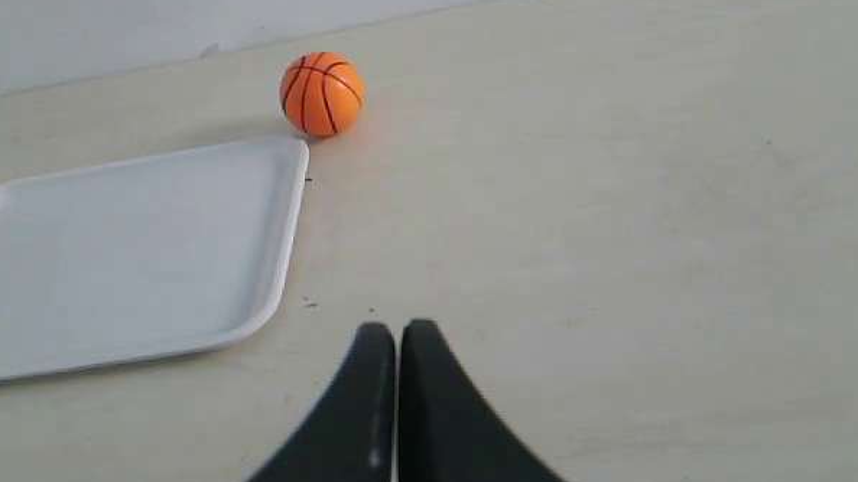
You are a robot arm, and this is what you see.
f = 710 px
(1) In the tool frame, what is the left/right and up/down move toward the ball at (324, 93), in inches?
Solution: You'd move 1.9 in left and 1.6 in down.
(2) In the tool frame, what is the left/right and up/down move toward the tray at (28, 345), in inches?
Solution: Move the gripper 8.2 in left and 6.1 in down.
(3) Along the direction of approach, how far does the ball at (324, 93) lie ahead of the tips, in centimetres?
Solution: Around 38.9 cm to go.
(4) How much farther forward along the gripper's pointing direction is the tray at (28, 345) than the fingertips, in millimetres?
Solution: Around 250 mm forward.
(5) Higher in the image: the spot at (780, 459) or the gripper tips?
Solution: The gripper tips are higher in the image.
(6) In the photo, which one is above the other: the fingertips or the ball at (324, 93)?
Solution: The ball at (324, 93) appears above the fingertips in the photo.
